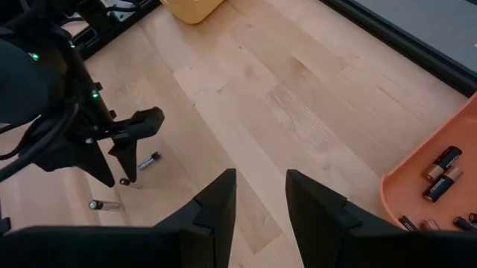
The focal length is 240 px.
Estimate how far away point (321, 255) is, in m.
0.071
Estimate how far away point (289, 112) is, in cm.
37.3
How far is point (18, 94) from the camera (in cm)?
20.0
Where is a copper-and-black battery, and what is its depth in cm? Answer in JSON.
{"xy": [448, 157], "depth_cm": 28.2}
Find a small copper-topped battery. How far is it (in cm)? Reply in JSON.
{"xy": [429, 224], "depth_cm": 26.7}
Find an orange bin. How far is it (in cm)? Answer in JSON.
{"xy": [405, 184], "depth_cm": 29.1}
